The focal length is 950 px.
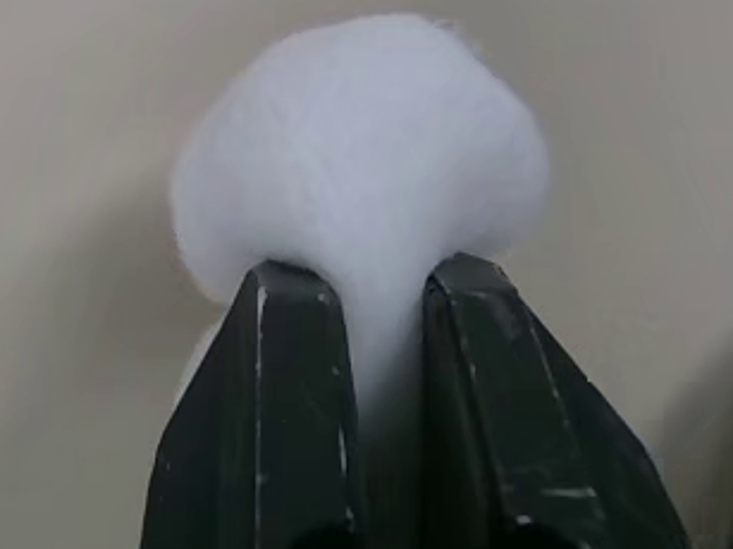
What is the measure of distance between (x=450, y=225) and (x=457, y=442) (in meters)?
0.025

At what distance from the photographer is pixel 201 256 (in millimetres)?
94

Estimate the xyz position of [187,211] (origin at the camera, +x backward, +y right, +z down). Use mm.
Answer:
(-95, -18, -6)

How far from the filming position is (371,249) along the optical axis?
0.081m

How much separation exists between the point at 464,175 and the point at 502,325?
21 mm

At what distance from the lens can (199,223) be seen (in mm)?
93

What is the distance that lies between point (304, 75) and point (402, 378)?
0.031 meters

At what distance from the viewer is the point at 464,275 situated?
0.082 m

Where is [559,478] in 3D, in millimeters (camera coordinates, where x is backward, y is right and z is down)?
(-66, 13, 14)

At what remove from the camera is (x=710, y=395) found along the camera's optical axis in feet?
0.476

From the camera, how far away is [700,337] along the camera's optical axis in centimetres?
14.8

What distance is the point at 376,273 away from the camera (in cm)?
8.0

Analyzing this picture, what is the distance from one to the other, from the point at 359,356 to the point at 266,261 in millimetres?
14

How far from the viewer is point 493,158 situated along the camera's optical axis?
3.73 inches

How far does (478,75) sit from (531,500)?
0.157 feet

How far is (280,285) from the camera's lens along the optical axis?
0.261 feet

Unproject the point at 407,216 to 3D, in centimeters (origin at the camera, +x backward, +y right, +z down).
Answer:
(-8.4, 0.3, -0.5)

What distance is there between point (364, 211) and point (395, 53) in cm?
1.9
